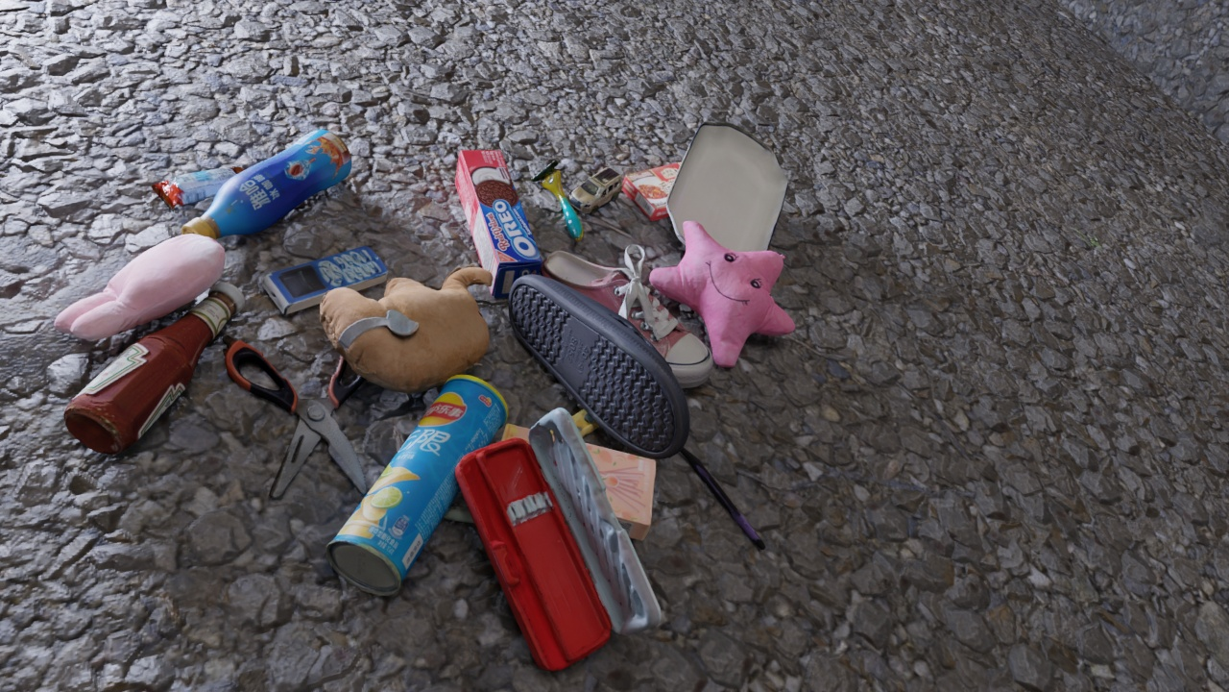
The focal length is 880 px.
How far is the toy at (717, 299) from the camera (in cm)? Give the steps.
Opposite edges: (683, 221), (777, 336)
Actual size across the view ≈ 18.6 cm
Size in pixels = √((777 - 683)² + (336 - 221)²) = 149 px
Depth = focal length · actual size / size in pixels = 880 · 18.6 / 149 = 109.9 cm
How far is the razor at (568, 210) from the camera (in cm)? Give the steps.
Opposite edges: (538, 173), (582, 237)
Actual size across the view ≈ 10.1 cm
Size in pixels = √((582 - 538)² + (237 - 173)²) = 78 px
Depth = focal length · actual size / size in pixels = 880 · 10.1 / 78 = 113.9 cm
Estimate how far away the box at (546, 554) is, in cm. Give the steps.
Opposite edges: (504, 440), (599, 649)
Actual size across the view ≈ 19.5 cm
Size in pixels = √((599 - 504)² + (649 - 440)²) = 230 px
Depth = focal length · actual size / size in pixels = 880 · 19.5 / 230 = 74.6 cm
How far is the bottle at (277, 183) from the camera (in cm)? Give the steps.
Opposite edges: (183, 233), (338, 137)
Actual size across the view ≈ 20.1 cm
Size in pixels = √((338 - 183)² + (233 - 137)²) = 182 px
Depth = focal length · actual size / size in pixels = 880 · 20.1 / 182 = 97.2 cm
